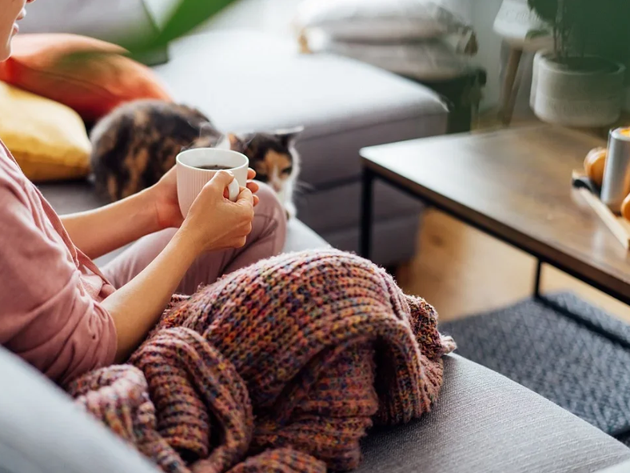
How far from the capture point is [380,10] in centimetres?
118

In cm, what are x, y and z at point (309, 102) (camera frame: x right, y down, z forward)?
(-1, -37, 183)

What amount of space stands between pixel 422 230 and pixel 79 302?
1.84 m

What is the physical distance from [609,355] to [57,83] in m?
1.36

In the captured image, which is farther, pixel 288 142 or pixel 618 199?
pixel 288 142

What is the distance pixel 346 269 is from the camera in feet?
2.06

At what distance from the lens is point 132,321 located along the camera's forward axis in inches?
27.3

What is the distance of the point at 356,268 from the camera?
64 centimetres

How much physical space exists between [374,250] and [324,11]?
75 cm

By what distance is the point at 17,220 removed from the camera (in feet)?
1.83

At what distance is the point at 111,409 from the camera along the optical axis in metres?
0.51

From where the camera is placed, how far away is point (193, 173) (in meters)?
0.78

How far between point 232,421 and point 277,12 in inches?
15.7

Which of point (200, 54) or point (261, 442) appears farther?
point (261, 442)

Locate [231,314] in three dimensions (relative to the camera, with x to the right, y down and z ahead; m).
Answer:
(-0.08, 0.07, 0.61)

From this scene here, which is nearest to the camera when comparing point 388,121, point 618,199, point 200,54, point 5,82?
point 200,54

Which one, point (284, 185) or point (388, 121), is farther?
point (388, 121)

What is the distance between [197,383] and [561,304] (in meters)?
1.49

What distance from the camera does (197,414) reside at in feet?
1.87

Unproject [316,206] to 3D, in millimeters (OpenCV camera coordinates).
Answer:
(6, -84, 1845)

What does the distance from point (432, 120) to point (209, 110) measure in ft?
2.03

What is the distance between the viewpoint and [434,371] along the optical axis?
2.54ft

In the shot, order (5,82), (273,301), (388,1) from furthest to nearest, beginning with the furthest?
(5,82) > (388,1) > (273,301)
